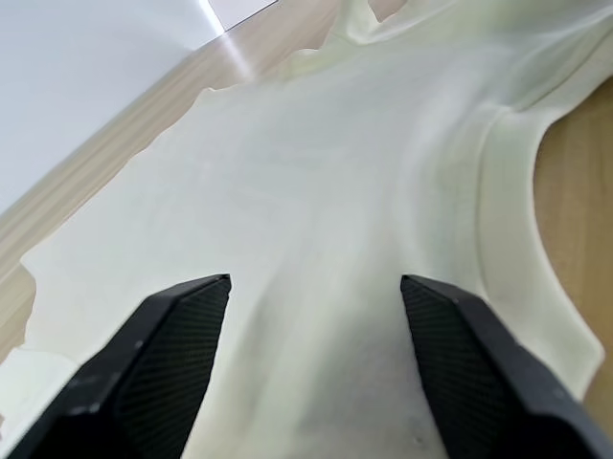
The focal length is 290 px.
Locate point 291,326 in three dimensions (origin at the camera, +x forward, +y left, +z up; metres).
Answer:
(0.137, 0.010, -0.038)

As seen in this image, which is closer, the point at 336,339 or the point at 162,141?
the point at 336,339

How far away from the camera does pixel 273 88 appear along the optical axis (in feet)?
1.08

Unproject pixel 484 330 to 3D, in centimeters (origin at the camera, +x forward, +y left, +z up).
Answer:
(6.1, -3.6, -1.8)

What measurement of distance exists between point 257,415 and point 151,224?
0.20 m

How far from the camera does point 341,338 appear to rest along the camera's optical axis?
12.5 cm

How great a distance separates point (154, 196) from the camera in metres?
0.28

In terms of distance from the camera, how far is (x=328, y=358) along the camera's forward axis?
12.3 cm

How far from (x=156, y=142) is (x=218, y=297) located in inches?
14.62

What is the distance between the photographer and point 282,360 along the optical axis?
13.1cm

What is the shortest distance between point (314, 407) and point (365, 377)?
2.4cm

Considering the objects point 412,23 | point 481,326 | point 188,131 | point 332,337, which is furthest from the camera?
point 188,131

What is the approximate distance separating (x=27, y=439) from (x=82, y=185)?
47.0 centimetres

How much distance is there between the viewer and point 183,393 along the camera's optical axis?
72mm

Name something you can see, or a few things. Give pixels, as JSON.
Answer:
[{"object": "collar", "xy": [508, 210]}]

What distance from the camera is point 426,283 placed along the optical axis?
84mm

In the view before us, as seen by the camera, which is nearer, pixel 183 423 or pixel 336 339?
pixel 183 423

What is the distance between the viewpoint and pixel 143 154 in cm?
38.0
